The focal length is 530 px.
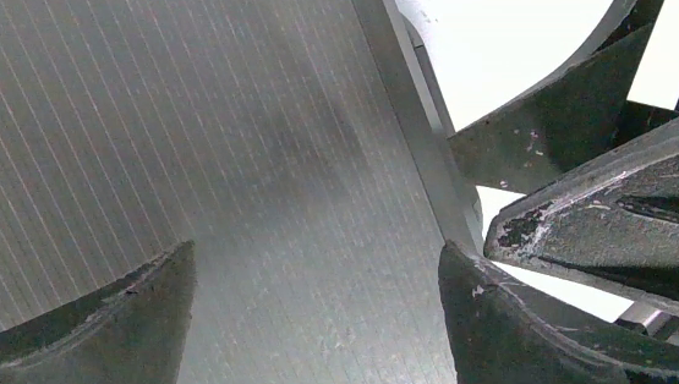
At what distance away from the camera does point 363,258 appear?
171 millimetres

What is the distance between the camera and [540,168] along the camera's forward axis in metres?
0.23

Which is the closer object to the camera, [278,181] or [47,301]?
[47,301]

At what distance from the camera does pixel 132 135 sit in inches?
5.62

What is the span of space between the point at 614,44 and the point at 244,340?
0.19 meters

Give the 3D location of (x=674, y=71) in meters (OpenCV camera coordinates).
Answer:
(0.231, -0.083, 0.370)

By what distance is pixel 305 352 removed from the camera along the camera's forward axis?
0.539 feet

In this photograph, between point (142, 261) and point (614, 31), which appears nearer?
point (142, 261)

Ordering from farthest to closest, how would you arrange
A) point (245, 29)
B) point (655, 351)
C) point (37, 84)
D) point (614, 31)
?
point (614, 31) > point (245, 29) > point (37, 84) > point (655, 351)

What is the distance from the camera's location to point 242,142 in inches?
6.10

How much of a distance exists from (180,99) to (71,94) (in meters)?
0.03

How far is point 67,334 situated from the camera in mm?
83

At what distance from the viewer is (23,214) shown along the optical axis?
0.13 m

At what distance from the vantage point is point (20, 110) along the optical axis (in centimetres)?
13.2

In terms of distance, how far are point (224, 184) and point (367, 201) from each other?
47 mm

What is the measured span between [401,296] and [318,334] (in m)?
0.03

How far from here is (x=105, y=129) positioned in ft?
0.46

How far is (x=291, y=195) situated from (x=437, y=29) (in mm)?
177

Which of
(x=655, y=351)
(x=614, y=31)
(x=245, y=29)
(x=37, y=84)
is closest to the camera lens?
(x=655, y=351)

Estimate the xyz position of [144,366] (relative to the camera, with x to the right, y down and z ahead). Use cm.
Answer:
(-4.0, 3.6, 10.7)

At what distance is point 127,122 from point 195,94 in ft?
0.07

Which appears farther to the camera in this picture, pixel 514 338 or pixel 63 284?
pixel 63 284

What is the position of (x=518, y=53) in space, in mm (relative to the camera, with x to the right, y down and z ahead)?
(106, -83, 319)
